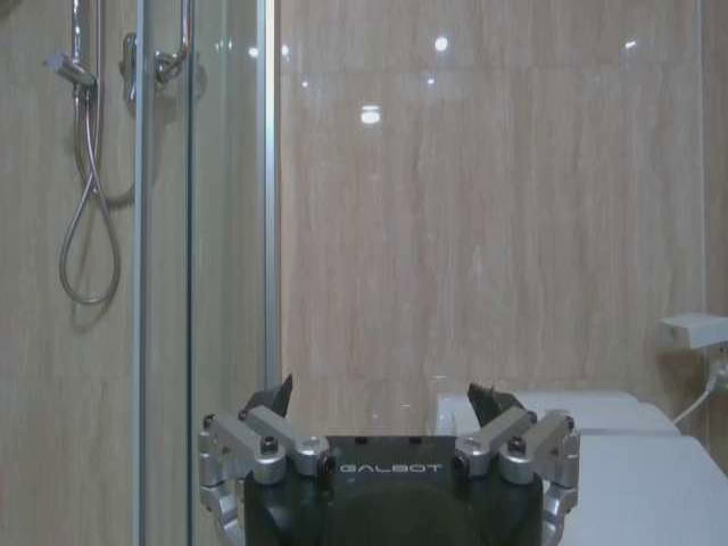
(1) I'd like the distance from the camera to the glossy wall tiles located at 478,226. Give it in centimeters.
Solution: roughly 86.8 cm
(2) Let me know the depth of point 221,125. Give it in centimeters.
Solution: roughly 64.1 cm
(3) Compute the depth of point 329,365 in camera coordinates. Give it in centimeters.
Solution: roughly 83.7 cm
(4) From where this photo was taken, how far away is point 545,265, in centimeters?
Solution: roughly 85.6 cm
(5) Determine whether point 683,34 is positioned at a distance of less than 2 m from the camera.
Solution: yes
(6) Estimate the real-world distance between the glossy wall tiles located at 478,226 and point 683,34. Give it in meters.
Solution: roughly 0.613 m
